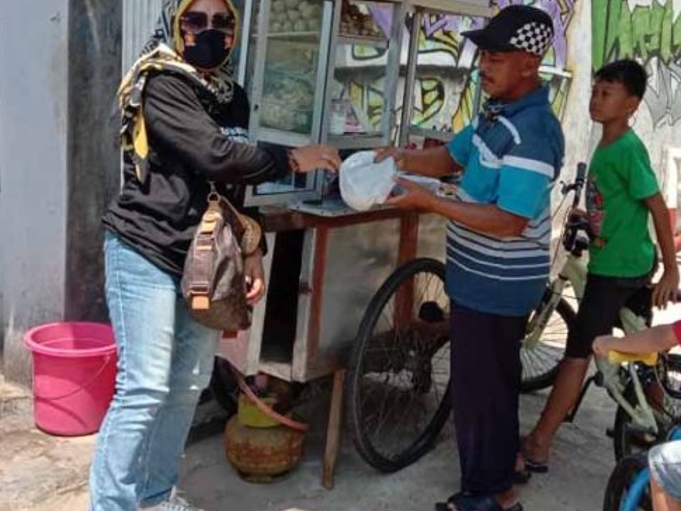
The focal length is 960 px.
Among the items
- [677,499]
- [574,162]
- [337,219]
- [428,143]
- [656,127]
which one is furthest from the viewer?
[656,127]

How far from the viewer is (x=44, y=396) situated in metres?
3.96

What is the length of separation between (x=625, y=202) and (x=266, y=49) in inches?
59.3

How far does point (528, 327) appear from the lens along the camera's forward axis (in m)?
4.20

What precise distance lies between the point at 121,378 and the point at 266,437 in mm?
913

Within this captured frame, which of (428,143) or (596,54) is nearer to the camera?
(428,143)

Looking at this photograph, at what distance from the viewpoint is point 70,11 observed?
4.04 meters

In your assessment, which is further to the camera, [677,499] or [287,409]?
[287,409]

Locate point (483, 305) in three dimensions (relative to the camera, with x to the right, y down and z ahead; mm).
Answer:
(499, 174, 3345)

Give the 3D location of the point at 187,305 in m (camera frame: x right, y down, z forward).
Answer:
(-0.47, 0.15, 2.95)

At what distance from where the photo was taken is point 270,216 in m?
3.27

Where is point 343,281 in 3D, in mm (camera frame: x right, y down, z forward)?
(10, 99, 3637)

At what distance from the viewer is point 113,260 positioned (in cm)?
288

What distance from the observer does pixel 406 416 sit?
414 cm

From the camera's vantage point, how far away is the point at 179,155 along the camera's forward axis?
276 centimetres

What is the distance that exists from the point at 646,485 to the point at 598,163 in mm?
1365

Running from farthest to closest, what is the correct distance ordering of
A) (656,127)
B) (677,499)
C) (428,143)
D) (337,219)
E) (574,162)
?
1. (656,127)
2. (574,162)
3. (428,143)
4. (337,219)
5. (677,499)

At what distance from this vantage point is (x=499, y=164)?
10.4 feet

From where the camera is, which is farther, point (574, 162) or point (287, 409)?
point (574, 162)

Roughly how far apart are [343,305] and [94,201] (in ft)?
4.15

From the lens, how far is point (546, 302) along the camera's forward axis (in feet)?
13.8

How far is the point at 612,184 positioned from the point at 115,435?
2.09 meters

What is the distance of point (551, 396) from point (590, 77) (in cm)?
440
